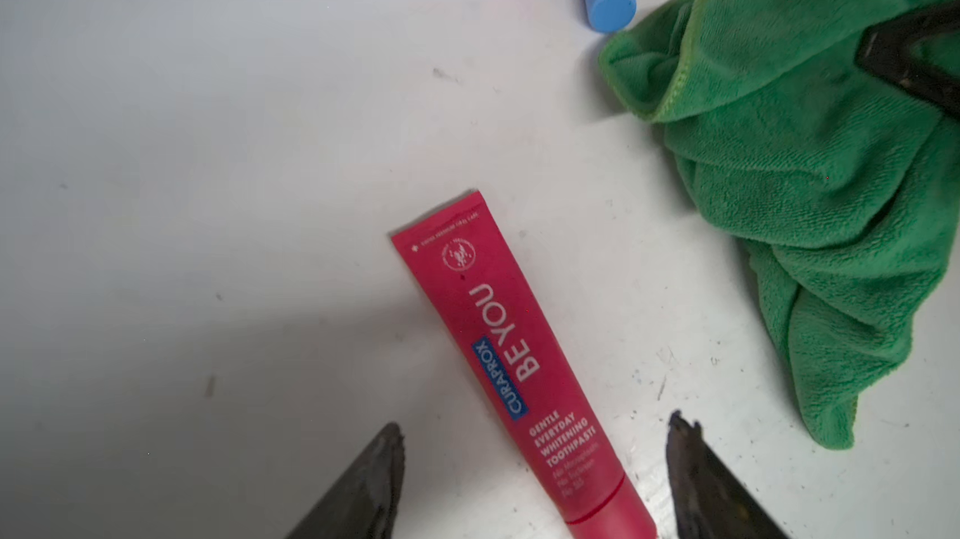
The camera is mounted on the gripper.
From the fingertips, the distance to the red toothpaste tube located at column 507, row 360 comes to 0.056 m.
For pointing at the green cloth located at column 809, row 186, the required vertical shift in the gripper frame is up.
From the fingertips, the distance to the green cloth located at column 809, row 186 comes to 0.139 m.
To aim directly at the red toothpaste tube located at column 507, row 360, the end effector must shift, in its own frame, down.
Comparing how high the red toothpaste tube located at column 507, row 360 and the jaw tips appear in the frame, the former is higher.
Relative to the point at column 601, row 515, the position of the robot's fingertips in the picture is higher.
